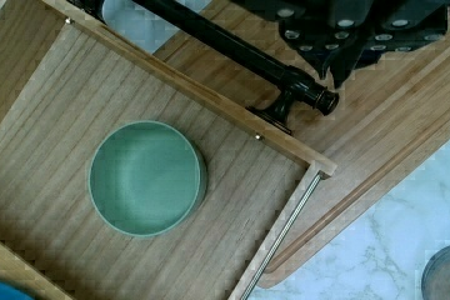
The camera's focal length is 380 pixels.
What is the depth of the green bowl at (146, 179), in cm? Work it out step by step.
True size ≈ 11.6 cm
Opposite edges: (114, 131), (176, 224)
Size in the image = sqrt((176 - 114)^2 + (224 - 131)^2) = 112 px
Depth = focal length * true size / size in the image = 380 * 11.6 / 112 = 39.4 cm
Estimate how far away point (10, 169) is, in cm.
45.5
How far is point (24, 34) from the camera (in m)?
0.431
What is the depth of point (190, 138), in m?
0.432
